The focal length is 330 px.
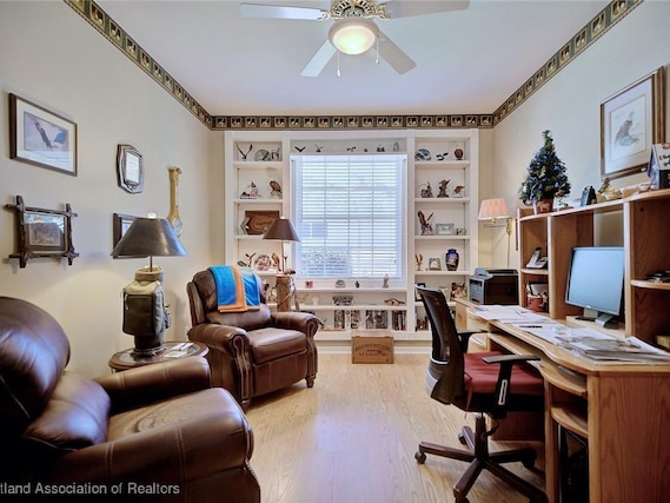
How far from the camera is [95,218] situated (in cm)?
215

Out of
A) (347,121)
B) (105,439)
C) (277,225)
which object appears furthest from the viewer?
(347,121)

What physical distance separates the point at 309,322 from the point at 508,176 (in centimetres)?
258

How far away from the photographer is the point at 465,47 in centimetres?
254

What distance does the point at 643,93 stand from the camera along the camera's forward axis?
184 centimetres

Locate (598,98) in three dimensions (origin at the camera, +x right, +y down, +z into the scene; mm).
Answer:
(1795, -1039, 2212)

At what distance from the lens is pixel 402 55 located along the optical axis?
2.08 metres

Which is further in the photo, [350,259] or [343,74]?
[350,259]

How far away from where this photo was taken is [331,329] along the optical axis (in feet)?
13.2

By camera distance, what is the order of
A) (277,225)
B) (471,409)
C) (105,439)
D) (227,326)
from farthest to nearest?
1. (277,225)
2. (227,326)
3. (471,409)
4. (105,439)

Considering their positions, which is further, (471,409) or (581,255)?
(581,255)

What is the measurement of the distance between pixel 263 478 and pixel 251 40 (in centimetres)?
287

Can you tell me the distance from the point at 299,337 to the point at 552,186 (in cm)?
225

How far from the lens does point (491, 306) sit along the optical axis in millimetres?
2514

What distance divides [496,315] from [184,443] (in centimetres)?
193

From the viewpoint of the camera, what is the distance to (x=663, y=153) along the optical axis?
4.47 ft

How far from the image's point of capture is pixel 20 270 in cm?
164

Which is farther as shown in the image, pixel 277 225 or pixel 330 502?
pixel 277 225

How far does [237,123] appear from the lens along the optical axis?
400 centimetres

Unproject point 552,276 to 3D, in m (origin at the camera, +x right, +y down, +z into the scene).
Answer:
(1.44, 0.16, 2.16)

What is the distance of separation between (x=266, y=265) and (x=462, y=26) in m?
3.02

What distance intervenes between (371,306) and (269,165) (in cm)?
208

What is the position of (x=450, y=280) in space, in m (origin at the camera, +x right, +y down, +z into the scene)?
(1.41, 0.36, 4.01)
